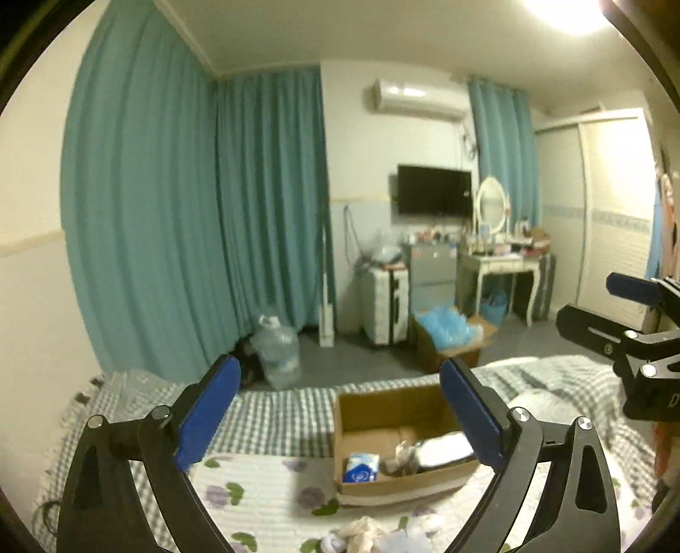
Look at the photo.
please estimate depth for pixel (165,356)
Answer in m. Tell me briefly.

Estimated at 1.03 metres.

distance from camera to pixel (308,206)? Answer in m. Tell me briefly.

Approximately 2.01 metres.

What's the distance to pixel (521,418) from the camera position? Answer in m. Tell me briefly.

Roughly 0.06 metres from the viewpoint.

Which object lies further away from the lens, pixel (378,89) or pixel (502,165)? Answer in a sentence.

It's pixel (502,165).

